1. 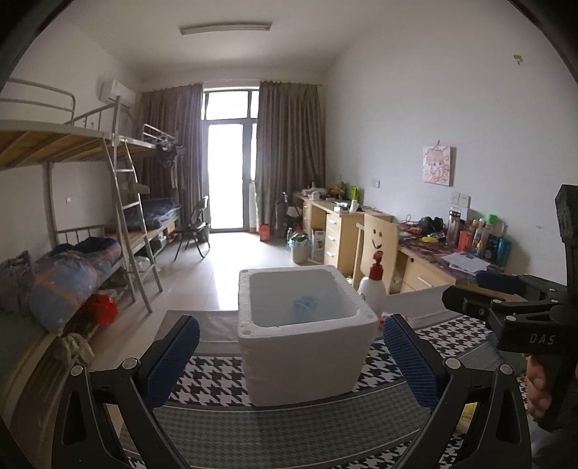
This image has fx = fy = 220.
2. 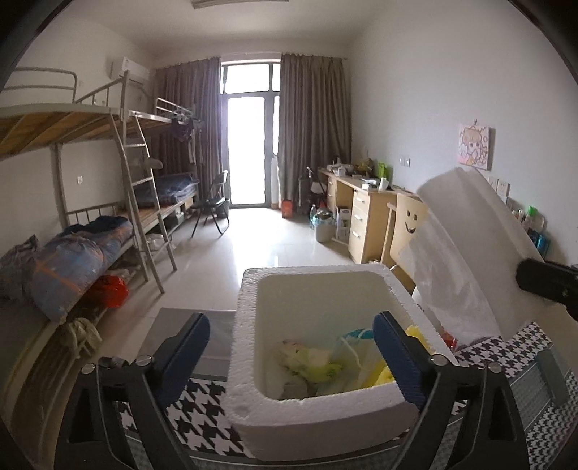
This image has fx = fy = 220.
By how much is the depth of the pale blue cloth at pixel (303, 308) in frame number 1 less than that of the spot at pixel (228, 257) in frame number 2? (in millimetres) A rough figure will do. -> 1808 mm
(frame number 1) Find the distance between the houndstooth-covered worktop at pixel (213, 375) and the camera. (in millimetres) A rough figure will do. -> 336 mm
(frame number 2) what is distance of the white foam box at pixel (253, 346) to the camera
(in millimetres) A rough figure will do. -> 154 mm
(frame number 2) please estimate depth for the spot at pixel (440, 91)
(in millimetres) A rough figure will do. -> 1140 mm
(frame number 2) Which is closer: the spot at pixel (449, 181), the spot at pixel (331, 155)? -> The spot at pixel (449, 181)
